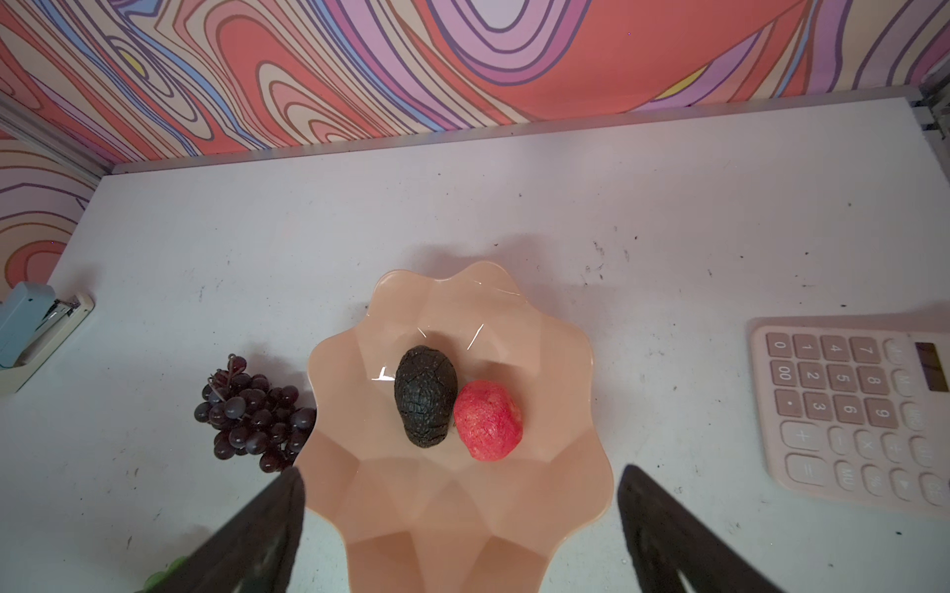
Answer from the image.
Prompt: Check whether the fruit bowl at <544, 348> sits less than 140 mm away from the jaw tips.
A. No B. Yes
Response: A.

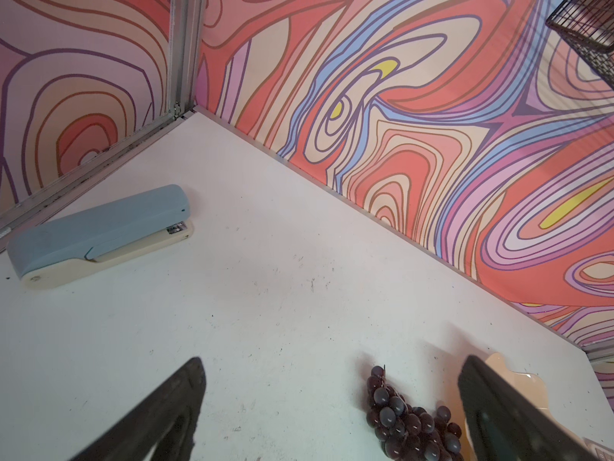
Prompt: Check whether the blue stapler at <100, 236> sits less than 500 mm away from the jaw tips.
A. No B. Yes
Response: B.

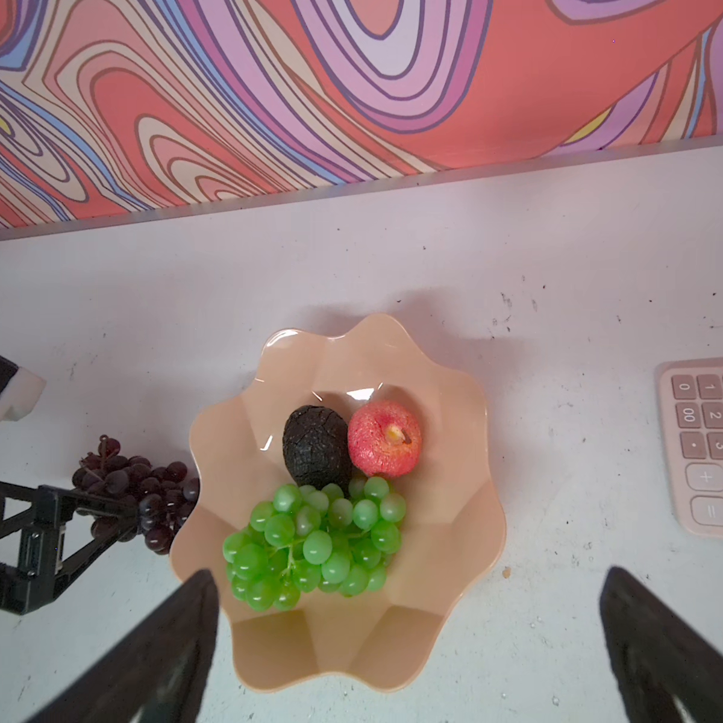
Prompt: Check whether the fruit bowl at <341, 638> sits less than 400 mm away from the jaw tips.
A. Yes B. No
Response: A.

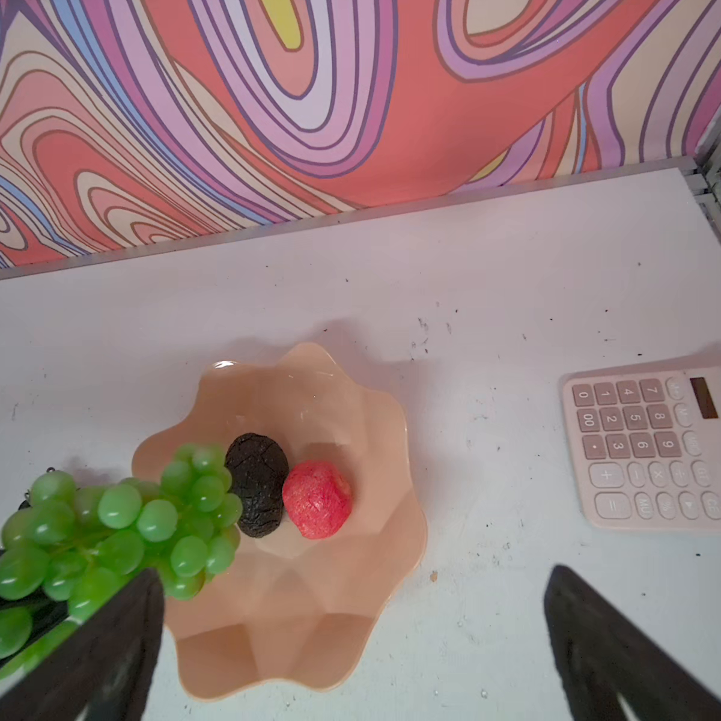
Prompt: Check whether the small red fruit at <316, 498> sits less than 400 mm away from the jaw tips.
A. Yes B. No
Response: A.

